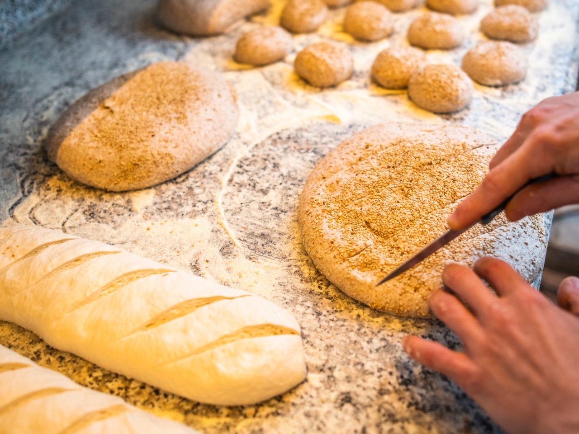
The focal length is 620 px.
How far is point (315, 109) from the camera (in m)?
0.70
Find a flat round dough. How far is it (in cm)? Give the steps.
Position in the image: (404, 213)
Endpoints: (298, 213), (541, 215)
Size in the image = sqrt((541 - 298)^2 + (215 - 213)^2) = 243 px
True size ≈ 21.1 cm
Depth = focal length * true size / size in the image = 620 * 21.1 / 243 = 53.8 cm
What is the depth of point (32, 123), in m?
0.69
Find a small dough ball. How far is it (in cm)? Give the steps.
Position in the image: (495, 63)
Endpoints: (462, 62), (527, 65)
Size in the image = sqrt((527 - 462)^2 + (65 - 62)^2) = 65 px
True size ≈ 7.4 cm
Depth = focal length * true size / size in the image = 620 * 7.4 / 65 = 70.6 cm
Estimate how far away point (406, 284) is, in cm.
49.1
